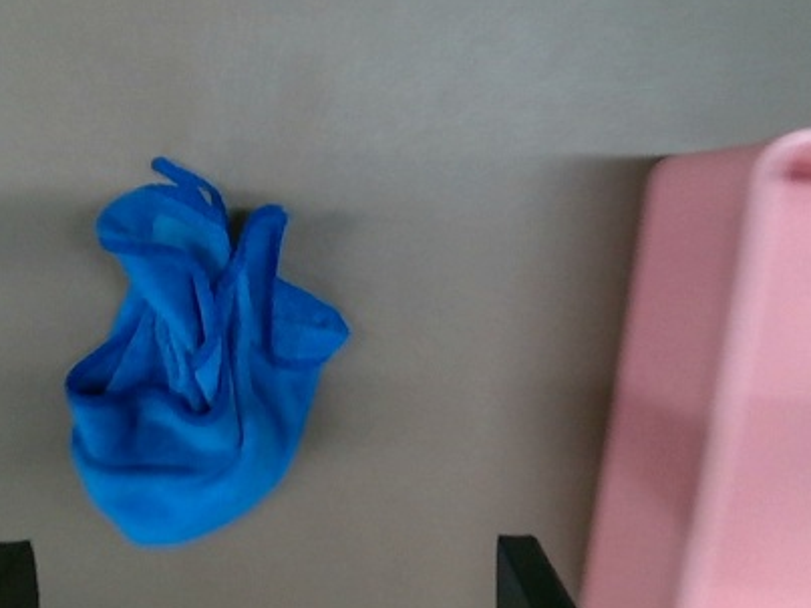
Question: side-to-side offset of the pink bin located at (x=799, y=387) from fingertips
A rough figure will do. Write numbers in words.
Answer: right by two hundred twenty-eight millimetres

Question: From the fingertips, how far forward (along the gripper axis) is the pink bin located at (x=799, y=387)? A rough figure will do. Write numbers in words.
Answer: one hundred eighty millimetres

